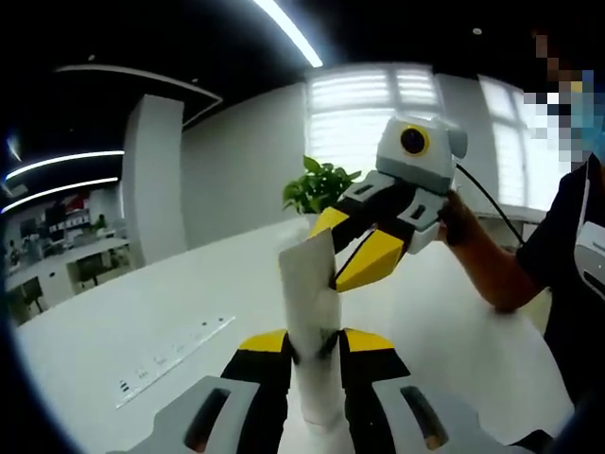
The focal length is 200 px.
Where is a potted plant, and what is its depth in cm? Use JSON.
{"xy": [316, 191], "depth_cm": 84.8}
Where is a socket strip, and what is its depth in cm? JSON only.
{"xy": [190, 338], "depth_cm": 26.9}
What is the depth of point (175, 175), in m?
2.112
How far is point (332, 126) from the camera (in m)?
2.209
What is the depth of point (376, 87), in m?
1.901
